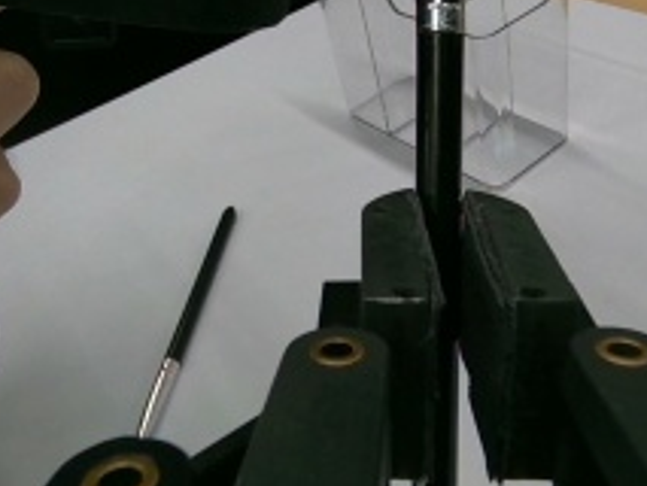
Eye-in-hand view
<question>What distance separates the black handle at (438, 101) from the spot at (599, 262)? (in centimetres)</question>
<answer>Straight line: 21.8 cm.</answer>
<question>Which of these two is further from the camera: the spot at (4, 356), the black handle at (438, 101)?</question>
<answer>The spot at (4, 356).</answer>
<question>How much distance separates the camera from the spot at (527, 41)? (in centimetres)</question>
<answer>28.4 cm or so.</answer>
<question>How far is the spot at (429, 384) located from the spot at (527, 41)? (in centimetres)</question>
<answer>About 24.5 cm.</answer>
